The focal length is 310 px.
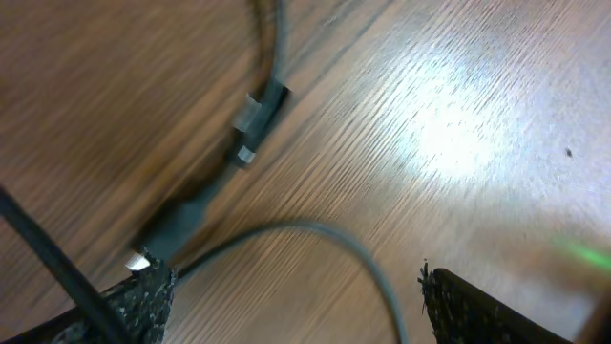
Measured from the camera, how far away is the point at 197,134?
11.3cm

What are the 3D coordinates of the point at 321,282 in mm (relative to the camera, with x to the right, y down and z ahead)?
(7, 51, 144)

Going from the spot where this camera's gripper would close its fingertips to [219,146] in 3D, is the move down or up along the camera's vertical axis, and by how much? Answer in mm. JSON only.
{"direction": "up", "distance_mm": 43}

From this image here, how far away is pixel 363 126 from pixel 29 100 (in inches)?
4.64

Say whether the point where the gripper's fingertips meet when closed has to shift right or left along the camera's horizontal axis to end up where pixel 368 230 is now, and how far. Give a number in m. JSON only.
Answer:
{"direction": "right", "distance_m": 0.031}

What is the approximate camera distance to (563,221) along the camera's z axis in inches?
7.97

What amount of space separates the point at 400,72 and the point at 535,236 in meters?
0.145

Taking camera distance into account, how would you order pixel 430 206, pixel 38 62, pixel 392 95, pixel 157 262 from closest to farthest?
pixel 38 62, pixel 157 262, pixel 392 95, pixel 430 206

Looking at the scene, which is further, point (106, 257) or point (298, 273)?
point (298, 273)

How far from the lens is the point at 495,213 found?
177 millimetres

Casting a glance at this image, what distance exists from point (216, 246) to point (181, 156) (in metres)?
0.038

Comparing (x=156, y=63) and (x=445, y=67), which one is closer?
(x=156, y=63)

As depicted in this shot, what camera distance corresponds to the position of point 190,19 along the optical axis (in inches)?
4.14

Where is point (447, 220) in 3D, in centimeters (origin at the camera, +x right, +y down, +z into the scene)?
(7.5, 2.5, 16.5)

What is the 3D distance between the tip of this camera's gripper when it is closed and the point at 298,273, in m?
0.046

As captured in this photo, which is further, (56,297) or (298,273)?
(298,273)

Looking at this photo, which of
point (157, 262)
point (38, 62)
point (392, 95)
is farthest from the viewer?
point (392, 95)

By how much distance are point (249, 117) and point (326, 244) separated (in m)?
0.066

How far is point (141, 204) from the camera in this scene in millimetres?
111

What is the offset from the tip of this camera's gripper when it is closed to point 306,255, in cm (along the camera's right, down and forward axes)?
(0.1, 0.3, 4.4)

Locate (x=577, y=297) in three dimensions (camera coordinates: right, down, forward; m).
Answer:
(0.200, 0.092, 0.227)

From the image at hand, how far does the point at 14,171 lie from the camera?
0.317 ft

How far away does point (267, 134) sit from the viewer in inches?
4.81

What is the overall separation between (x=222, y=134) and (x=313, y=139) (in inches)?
1.44

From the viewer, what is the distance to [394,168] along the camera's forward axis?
0.146 m

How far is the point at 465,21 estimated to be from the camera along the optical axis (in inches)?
5.67

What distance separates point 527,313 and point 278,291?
7.20 inches
